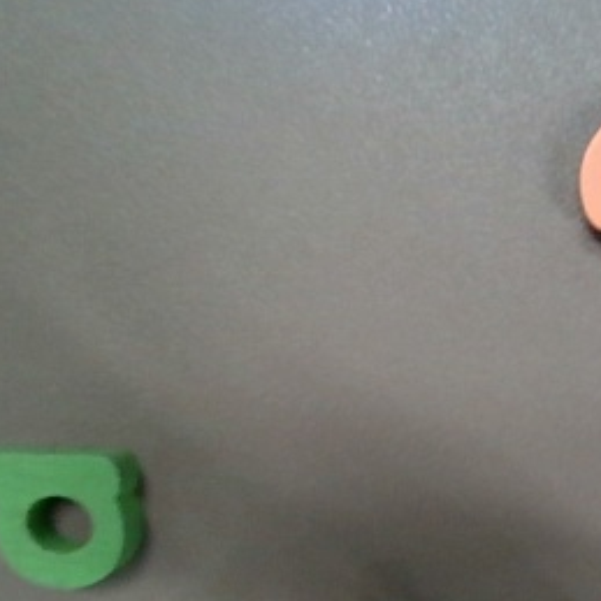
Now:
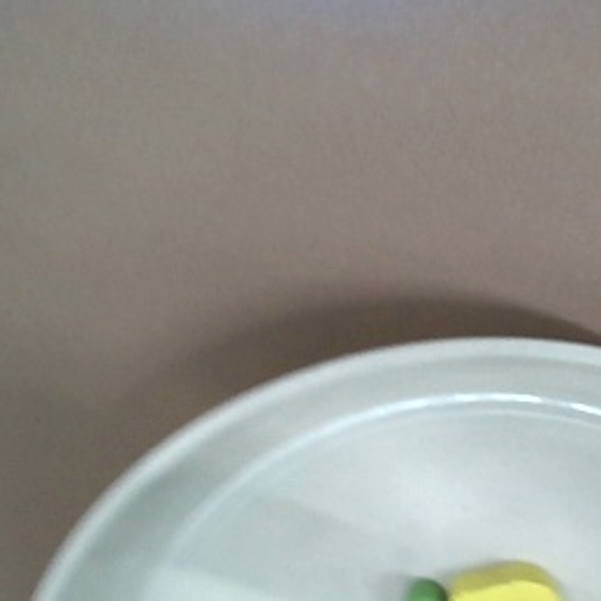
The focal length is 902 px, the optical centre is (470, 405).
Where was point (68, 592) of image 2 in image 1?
out of view
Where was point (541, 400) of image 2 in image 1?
out of view
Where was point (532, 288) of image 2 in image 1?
out of view
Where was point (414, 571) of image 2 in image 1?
out of view
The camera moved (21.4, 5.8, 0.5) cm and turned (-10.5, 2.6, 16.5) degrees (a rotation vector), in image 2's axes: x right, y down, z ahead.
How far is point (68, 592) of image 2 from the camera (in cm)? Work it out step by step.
In image 1: out of view, so can't triangulate
Depth by eye: about 17.5 cm
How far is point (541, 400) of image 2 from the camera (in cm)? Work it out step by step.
In image 1: out of view, so can't triangulate
Depth by eye: about 17.9 cm
